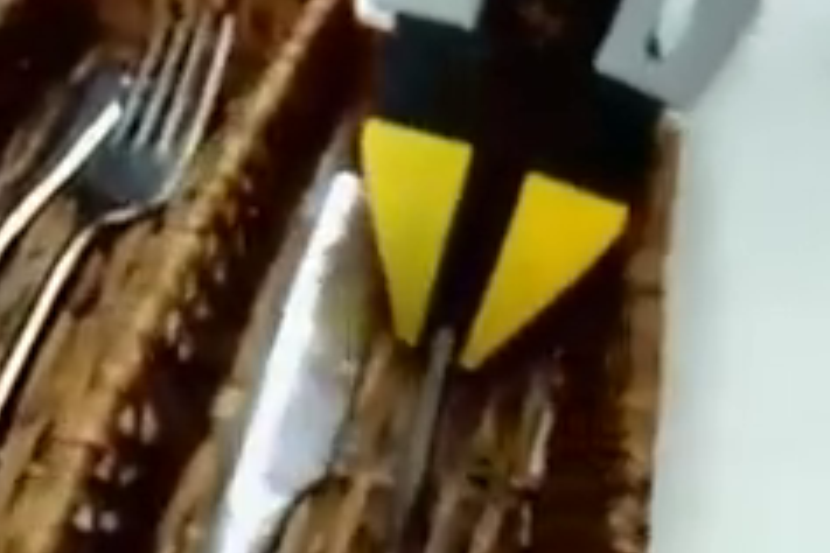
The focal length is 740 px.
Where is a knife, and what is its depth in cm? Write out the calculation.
Location: (302, 383)
Edges: (246, 414), (337, 439)
Size in pixels = sqrt((337 - 246)**2 + (439 - 414)**2) = 94 px
Real size ~ 2.0 cm
Distance = focal length * real size / size in pixels = 740 * 2.0 / 94 = 15.7 cm
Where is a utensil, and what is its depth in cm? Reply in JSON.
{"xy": [134, 173], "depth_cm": 18.8}
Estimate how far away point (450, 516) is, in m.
0.15
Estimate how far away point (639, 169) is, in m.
0.13
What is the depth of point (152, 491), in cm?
14.2
